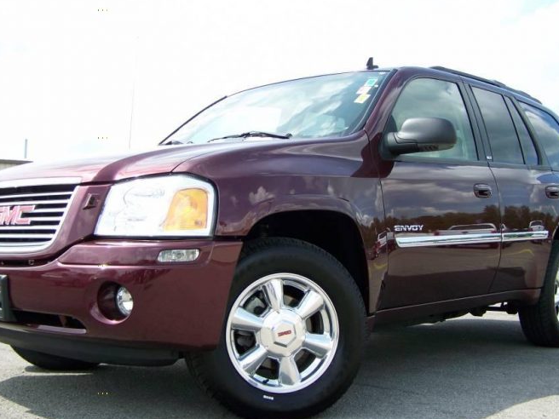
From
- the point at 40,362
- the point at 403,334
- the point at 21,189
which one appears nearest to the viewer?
the point at 21,189

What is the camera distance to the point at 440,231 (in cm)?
382

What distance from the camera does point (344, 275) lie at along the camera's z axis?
3194 mm

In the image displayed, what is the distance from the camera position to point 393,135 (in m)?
3.64

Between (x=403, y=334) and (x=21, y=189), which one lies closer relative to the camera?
(x=21, y=189)

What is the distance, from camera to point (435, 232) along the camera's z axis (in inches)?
149

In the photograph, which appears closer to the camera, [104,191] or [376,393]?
[104,191]

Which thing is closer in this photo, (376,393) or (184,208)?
(184,208)

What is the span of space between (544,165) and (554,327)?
1.20 meters

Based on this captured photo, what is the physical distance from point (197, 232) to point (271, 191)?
41 centimetres

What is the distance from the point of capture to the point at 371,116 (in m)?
3.68

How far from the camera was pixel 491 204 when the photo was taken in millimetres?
4257

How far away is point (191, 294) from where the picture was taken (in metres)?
2.69

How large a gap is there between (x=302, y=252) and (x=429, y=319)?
1462 millimetres

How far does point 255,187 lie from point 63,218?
82cm

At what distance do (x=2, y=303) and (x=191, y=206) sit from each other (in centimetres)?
93

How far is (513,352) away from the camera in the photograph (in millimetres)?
5010

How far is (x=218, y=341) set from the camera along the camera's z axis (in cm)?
275

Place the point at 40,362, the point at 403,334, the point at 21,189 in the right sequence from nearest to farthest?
the point at 21,189 → the point at 40,362 → the point at 403,334

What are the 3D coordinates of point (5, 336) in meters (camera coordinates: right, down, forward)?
(-1.23, 0.57, 3.05)

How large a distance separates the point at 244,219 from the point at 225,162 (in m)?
0.26

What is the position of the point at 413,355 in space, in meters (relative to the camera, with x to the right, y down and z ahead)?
(0.95, 1.03, 4.83)

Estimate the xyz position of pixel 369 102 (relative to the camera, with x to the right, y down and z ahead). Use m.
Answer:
(0.49, -0.59, 3.78)
